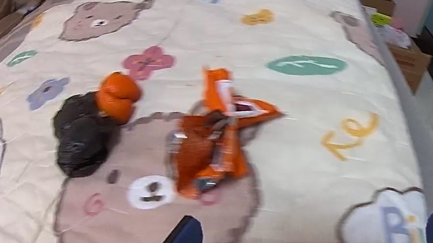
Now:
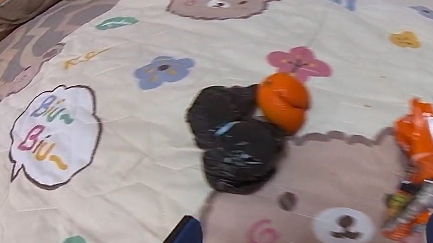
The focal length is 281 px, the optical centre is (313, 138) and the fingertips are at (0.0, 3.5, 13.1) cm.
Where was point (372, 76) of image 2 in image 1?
[208, 58]
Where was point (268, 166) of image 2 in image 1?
[94, 149]
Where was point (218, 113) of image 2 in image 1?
[68, 116]
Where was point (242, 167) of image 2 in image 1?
[74, 152]
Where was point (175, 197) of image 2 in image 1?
[45, 187]
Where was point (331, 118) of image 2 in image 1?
[156, 102]
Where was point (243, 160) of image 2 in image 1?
[73, 146]
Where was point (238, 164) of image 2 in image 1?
[72, 151]
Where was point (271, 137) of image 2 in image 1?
[97, 126]
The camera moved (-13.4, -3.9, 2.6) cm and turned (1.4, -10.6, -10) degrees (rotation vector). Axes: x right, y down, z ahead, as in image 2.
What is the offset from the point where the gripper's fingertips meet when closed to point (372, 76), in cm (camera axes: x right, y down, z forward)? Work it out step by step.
In image 1: (208, 58)
Lens distortion: too large to triangulate
Depth ≈ 36.0 cm
Right of the camera ≈ 7.7 cm
Down from the camera ≈ -8.2 cm
Offset = (right, down, depth) - fingertips = (7.7, -8.2, 36.0) - (0.0, 3.5, 13.1) = (7.7, -11.7, 22.9) cm
Would the fingertips close on that exact spot? no
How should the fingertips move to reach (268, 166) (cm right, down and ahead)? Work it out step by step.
In image 1: (94, 149)
Lens distortion: too large to triangulate
Depth ≈ 22.0 cm
Right of the camera = (x - centre x) · depth / focal length = (268 - 313) · 22.0 / 281 = -3.5 cm
Down from the camera = (y - centre y) · depth / focal length = (166 - 138) · 22.0 / 281 = 2.2 cm
Offset = (right, down, depth) - fingertips = (-3.5, 2.2, 22.0) - (0.0, 3.5, 13.1) = (-3.5, -1.3, 8.9) cm
Would the fingertips close on that exact spot? no
